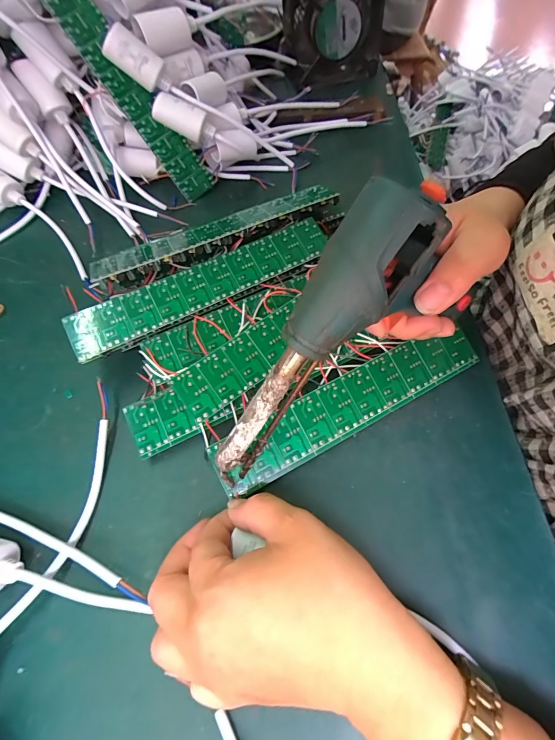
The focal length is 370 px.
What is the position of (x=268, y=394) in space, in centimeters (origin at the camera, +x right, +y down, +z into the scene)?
(-0.4, 1.2, 18.9)

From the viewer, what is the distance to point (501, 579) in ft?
0.68

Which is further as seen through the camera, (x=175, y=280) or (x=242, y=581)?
(x=175, y=280)

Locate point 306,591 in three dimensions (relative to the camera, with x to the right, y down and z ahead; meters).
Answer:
(0.013, 0.089, 0.154)

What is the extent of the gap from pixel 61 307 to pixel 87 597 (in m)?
0.23

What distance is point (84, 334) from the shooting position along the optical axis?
261 mm

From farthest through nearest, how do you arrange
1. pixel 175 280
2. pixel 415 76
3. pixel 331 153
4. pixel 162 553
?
1. pixel 415 76
2. pixel 331 153
3. pixel 175 280
4. pixel 162 553

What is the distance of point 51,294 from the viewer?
339mm

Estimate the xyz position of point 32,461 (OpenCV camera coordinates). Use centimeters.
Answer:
(-16.7, 6.2, 26.8)

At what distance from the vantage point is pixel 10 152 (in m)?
0.37

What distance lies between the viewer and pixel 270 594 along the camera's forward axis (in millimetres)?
155

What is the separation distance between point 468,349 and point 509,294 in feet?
0.16

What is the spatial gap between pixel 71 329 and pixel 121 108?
8.82 inches

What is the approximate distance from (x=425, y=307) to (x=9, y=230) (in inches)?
16.41

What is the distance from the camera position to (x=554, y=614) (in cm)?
19.9

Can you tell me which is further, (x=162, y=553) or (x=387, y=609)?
(x=162, y=553)

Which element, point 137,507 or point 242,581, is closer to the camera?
point 242,581

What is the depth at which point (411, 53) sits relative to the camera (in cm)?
123.0

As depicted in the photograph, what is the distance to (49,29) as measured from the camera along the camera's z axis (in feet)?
1.05

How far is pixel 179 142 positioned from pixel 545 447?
0.41m

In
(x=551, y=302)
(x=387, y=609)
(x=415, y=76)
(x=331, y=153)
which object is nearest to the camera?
(x=387, y=609)

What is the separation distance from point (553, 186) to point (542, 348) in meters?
0.10

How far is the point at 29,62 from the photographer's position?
329mm
